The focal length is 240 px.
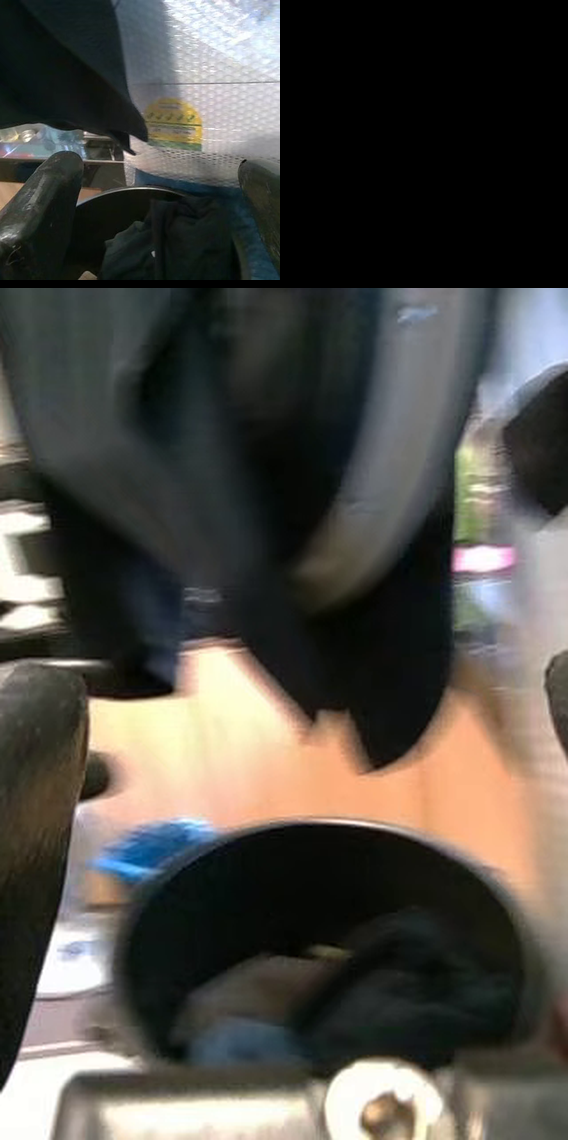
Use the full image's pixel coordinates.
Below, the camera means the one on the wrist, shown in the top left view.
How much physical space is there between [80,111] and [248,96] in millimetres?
184

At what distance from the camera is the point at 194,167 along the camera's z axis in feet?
1.12

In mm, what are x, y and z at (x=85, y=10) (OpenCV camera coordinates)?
(-29, -69, 124)

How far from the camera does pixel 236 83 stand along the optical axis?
249mm

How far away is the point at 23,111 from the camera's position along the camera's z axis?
0.563 ft

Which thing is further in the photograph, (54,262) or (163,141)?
(163,141)

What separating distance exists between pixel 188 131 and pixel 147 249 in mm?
164

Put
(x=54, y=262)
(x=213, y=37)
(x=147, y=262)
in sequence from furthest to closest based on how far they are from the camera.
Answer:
(x=147, y=262), (x=213, y=37), (x=54, y=262)

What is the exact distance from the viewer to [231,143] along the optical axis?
294mm

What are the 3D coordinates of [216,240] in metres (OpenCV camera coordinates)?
(0.087, 0.113, 0.264)

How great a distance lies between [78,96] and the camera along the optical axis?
0.525 ft

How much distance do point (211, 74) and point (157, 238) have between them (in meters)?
0.20

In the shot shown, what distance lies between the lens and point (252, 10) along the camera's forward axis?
8.47 inches

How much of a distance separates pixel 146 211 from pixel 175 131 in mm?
128

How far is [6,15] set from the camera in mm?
121

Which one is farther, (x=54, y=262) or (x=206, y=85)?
(x=206, y=85)

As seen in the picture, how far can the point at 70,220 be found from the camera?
0.08m
